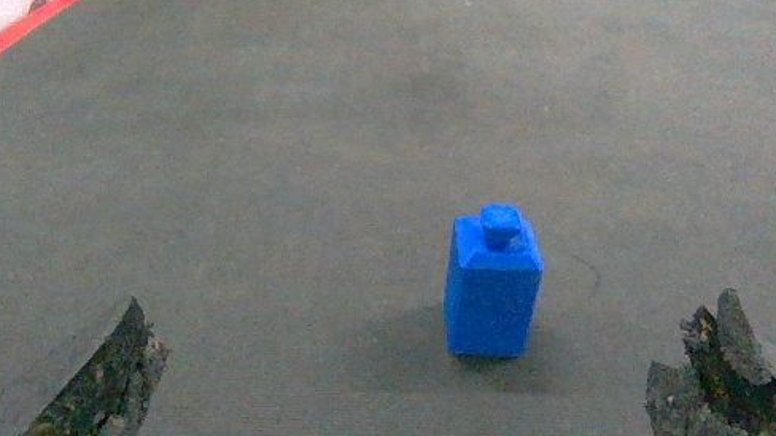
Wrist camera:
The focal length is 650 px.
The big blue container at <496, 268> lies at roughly 13.8 inches from the camera.
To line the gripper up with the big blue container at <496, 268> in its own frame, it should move 2.5 inches right and 5.8 inches down.
